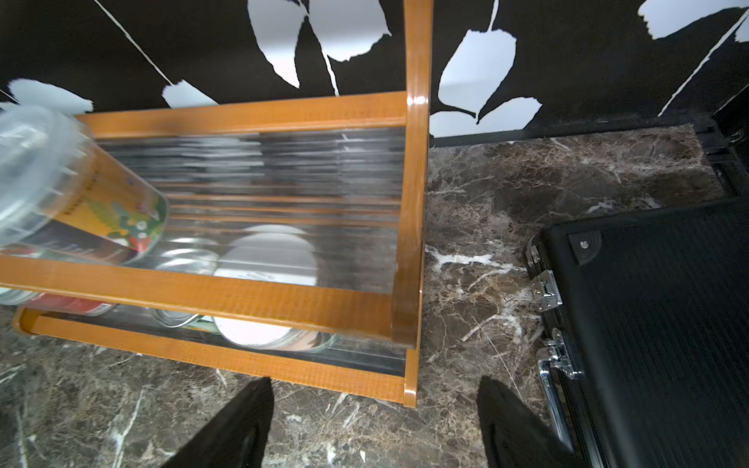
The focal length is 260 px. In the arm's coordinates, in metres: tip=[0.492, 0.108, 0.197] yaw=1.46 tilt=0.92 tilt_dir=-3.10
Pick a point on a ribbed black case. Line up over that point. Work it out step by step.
Ribbed black case: at (657, 324)
Going straight down, the gripper lands at: (405, 381)
Error right in the picture ≈ 0.179 m
Error up in the picture ≈ 0.036 m
Picture right, in the arm's axes = (cos(yaw), sin(yaw)) = (cos(1.46), sin(1.46)) = (0.111, 0.994)
Picture up, in the arm's axes = (-sin(yaw), cos(yaw)) = (-0.994, 0.111)
Move = error right · picture right + error up · picture up = 0.179 · (0.111, 0.994) + 0.036 · (-0.994, 0.111) = (-0.016, 0.182) m
Target = tip + move = (0.492, 0.108) + (-0.016, 0.182) = (0.476, 0.290) m
Length of the move = √((-0.016)² + 0.182²) = 0.183 m
Lined up already (within 0.02 m)? 0.183 ≥ 0.02, so no
